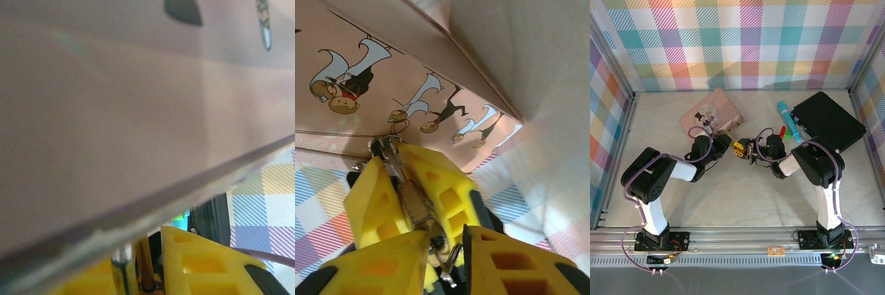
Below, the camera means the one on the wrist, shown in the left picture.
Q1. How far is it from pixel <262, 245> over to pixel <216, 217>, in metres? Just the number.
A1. 0.320

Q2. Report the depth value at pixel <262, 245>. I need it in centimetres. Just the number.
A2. 65.3

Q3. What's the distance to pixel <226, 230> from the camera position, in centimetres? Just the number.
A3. 54.3

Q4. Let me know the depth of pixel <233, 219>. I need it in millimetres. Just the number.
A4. 705

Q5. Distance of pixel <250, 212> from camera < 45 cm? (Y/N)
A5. N

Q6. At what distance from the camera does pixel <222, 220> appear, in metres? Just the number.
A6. 0.489

